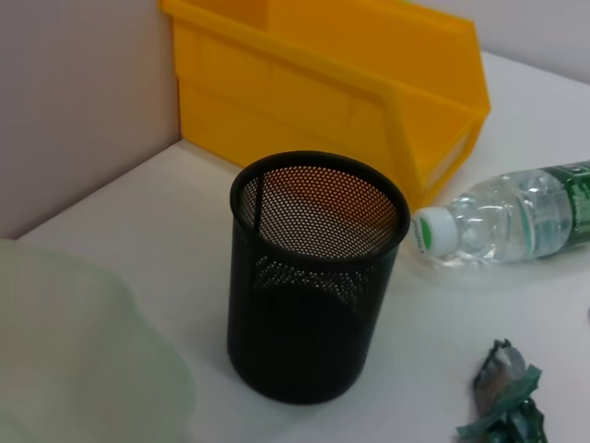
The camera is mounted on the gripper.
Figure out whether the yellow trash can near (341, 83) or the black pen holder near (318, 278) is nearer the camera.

The black pen holder is in front.

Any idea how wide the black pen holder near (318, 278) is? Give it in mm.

I'd estimate 75 millimetres.

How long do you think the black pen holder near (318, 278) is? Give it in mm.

130 millimetres or so.

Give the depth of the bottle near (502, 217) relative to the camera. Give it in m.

It's about 0.366 metres away.

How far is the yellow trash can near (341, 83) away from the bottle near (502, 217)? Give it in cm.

Approximately 13.6 centimetres.

